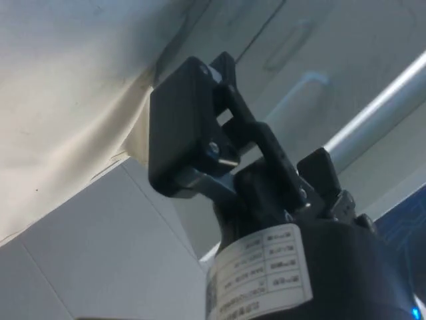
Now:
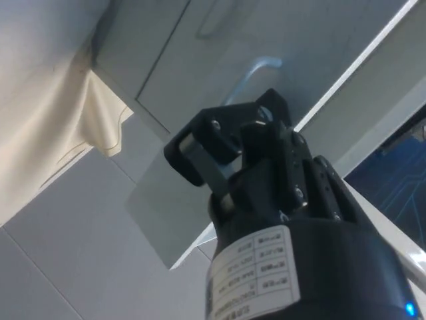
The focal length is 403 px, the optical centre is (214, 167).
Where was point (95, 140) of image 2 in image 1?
[135, 152]
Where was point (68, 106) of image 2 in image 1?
[123, 117]
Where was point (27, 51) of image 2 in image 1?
[106, 64]
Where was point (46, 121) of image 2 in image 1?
[101, 129]
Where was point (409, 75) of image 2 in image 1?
out of view
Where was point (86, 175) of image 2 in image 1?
[99, 186]
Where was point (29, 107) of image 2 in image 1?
[92, 115]
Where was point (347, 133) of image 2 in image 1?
[397, 170]
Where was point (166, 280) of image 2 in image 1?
[166, 298]
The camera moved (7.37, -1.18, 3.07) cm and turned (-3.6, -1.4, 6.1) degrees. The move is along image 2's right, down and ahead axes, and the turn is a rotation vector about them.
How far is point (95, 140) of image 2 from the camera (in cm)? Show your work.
Same point in image 1: (135, 152)
Lens distortion: small
Without the rotation = (135, 152) rotated by (3.6, 1.4, -6.1) degrees = (142, 135)
Shift in x = 142 - 95 = 47 px
Pixels from centre = 142 - 214 = -72 px
Depth = (focal length · move right - pixels from centre · move ahead) / shift = (403 · 7.37 - (-72) · 3.07) / 47 = (2970.11 - (-221.04)) / 47 = 3191.15 / 47 = 67.9 cm
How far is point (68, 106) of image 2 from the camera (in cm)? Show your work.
Same point in image 1: (123, 117)
Lens distortion: small
Without the rotation = (123, 117) rotated by (3.6, 1.4, -6.1) degrees = (126, 101)
Shift in x = 126 - 68 = 58 px
Pixels from centre = 126 - 214 = -88 px
Depth = (focal length · move right - pixels from centre · move ahead) / shift = (403 · 7.37 - (-88) · 3.07) / 58 = (2970.11 - (-270.16)) / 58 = 3240.27 / 58 = 55.9 cm
